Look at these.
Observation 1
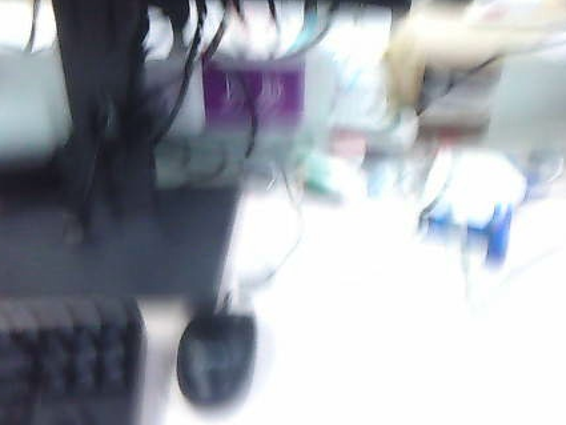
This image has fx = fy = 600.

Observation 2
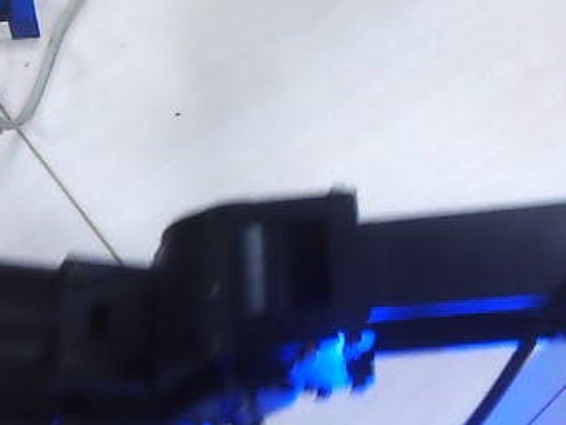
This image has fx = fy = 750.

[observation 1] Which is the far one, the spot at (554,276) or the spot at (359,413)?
the spot at (554,276)
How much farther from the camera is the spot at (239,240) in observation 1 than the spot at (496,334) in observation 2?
40.9 cm
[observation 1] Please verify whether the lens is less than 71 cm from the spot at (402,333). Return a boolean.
true
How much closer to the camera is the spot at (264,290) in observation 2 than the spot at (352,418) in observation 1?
23.3 cm
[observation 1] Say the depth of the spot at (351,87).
about 80.2 cm
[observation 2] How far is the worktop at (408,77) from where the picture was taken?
about 60.8 cm
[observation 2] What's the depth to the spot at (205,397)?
about 24.4 cm
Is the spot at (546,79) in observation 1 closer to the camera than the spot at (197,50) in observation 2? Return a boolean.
false
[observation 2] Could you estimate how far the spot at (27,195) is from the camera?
about 51.6 cm
